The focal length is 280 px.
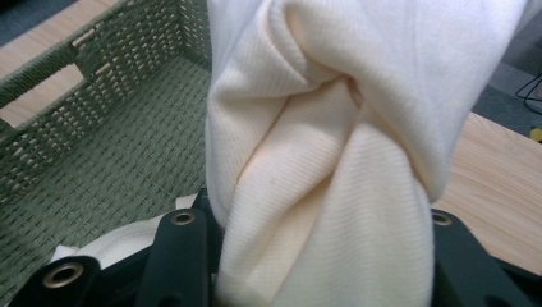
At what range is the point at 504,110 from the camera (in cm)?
121.1

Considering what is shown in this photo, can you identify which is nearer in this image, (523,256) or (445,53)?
(445,53)

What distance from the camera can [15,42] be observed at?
0.395 meters

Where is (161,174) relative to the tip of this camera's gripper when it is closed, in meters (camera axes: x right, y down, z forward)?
(-0.134, 0.018, 0.208)

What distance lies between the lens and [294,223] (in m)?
0.069

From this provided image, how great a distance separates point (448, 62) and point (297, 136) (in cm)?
4.0

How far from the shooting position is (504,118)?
119.2cm

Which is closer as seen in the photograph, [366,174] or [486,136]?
[366,174]

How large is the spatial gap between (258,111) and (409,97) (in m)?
0.032

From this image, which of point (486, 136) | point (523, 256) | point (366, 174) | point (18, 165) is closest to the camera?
point (366, 174)

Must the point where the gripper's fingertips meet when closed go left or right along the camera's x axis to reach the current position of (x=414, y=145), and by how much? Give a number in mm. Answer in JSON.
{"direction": "right", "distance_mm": 22}

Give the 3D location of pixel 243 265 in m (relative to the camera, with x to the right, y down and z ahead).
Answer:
(-0.007, 0.027, 0.068)

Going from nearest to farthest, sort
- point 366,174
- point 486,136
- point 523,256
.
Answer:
point 366,174 → point 523,256 → point 486,136

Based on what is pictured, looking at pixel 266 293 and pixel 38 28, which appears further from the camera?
pixel 38 28

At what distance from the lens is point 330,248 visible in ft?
0.198

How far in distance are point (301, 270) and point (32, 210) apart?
34.3cm

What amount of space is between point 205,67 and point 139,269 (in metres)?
0.369

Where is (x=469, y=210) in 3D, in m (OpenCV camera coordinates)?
(0.241, 0.069, 0.334)

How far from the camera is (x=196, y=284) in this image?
0.055m

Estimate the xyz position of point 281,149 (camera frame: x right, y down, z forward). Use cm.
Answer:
(0.3, -0.1, 6.5)

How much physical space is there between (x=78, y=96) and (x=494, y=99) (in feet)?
5.056

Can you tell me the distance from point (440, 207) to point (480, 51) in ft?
1.049

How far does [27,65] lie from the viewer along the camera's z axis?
0.235 meters

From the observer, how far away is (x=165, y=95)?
1.221ft

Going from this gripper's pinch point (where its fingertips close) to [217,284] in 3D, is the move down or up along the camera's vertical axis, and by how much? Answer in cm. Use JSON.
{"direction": "down", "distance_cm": 2.6}

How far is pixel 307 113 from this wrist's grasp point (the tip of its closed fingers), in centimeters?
5.0

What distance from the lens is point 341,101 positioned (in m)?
0.062
